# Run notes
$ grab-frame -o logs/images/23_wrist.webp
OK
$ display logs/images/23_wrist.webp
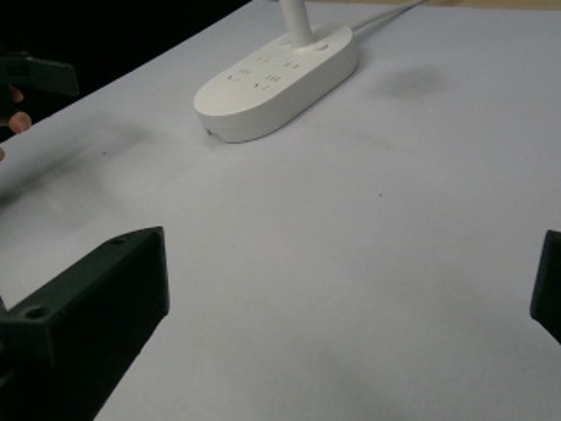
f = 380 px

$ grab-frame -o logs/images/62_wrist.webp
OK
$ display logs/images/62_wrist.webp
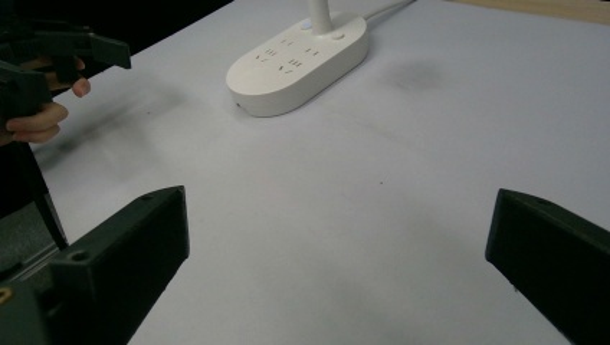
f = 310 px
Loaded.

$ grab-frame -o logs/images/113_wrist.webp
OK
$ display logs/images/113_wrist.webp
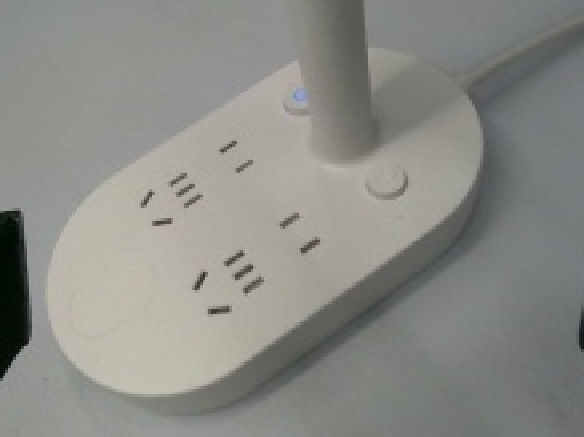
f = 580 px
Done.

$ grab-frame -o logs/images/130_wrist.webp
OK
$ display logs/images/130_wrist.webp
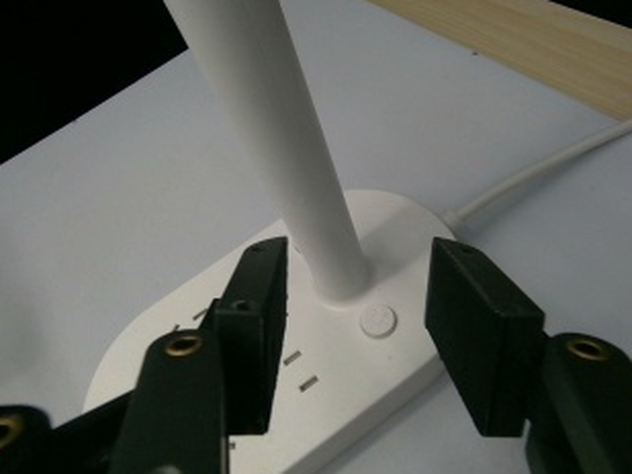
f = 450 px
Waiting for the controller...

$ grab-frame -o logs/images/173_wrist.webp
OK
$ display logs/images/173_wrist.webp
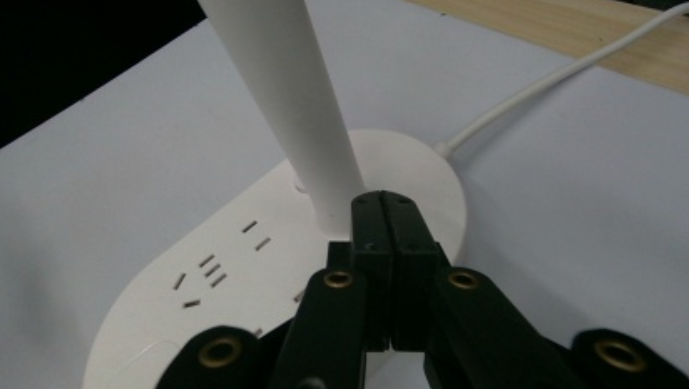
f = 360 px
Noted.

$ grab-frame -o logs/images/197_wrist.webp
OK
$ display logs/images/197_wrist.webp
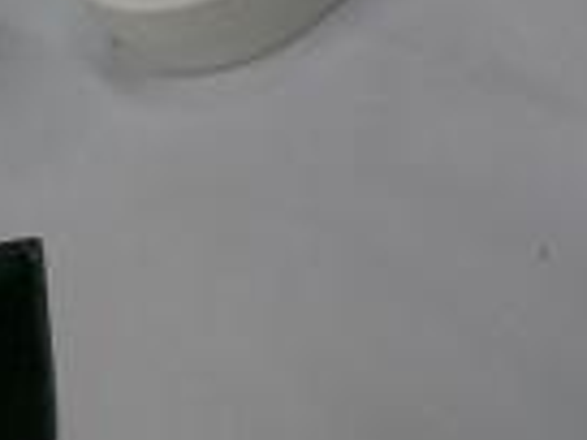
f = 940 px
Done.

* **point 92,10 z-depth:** 331 millimeters
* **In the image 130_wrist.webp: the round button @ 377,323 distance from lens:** 176 millimeters
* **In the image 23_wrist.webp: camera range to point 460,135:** 258 millimeters
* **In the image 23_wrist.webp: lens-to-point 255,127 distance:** 327 millimeters
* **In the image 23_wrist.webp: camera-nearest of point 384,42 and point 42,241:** point 42,241
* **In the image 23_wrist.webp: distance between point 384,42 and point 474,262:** 293 millimeters
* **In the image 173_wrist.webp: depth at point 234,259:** 161 millimeters
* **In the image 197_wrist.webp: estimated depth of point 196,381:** 249 millimeters
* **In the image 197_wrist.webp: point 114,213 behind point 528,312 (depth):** 74 millimeters
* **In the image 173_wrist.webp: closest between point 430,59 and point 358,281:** point 358,281
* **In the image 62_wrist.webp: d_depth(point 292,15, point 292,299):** 280 millimeters
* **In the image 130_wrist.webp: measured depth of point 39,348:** 256 millimeters
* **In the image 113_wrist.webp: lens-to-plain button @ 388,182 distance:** 210 millimeters
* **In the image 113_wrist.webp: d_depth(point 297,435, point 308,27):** 40 millimeters
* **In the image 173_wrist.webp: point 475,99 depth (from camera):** 220 millimeters
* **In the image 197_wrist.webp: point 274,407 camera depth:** 236 millimeters
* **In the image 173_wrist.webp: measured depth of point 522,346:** 53 millimeters
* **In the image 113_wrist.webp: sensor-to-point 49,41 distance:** 336 millimeters
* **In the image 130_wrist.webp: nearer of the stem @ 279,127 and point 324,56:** the stem @ 279,127
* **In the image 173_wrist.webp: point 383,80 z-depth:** 250 millimeters
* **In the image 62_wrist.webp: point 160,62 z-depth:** 476 millimeters
